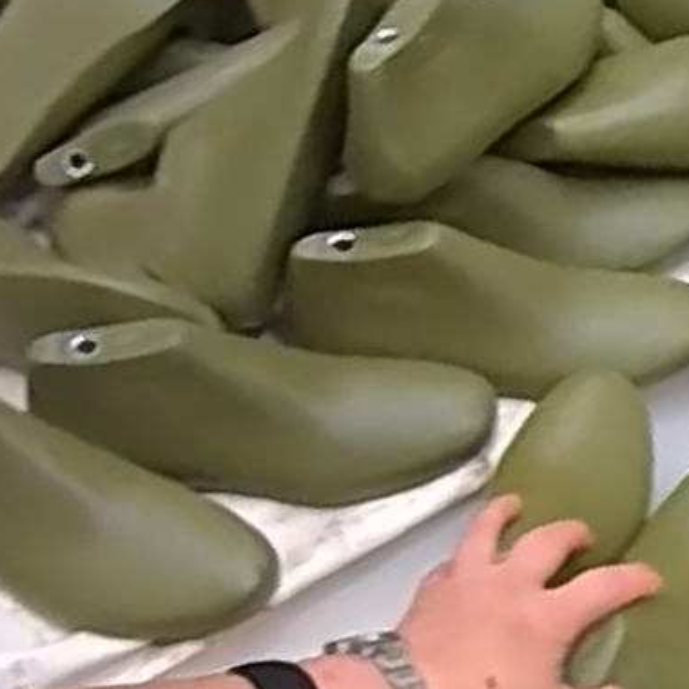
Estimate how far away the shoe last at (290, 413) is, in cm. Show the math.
Edge pixels: (26, 366), (485, 443)
Physical span ≈ 24.3 cm
Span in the image = sqrt((485 - 26)^2 + (443 - 366)^2) = 465 px
Focal length ≈ 1380 px
Distance from the camera = focal length * physical span / span in the image = 1380 * 24.3 / 465 = 72.1 cm
